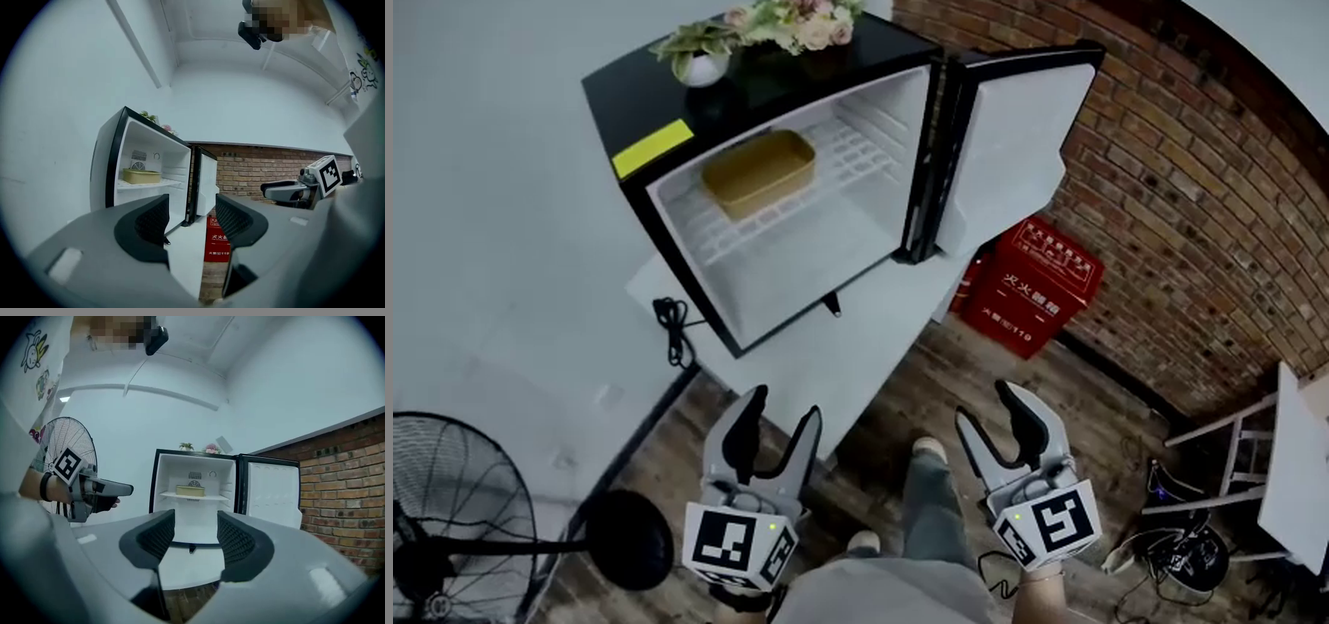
**What's the distance from my viewpoint to the container near [190, 490]? Don't use digits.**
forty-nine centimetres

**Distance from the container near [190, 490] to the point at [175, 445]? Don't use digits.**
sixty-two centimetres

**Compute the depth of the point at [268, 517] in camera coordinates. Don't use digits.**
thirty-four centimetres

**Could you tell me how far apart the point at [188, 516] and the point at [233, 479] really are? Don't use digits.**
thirty-eight centimetres

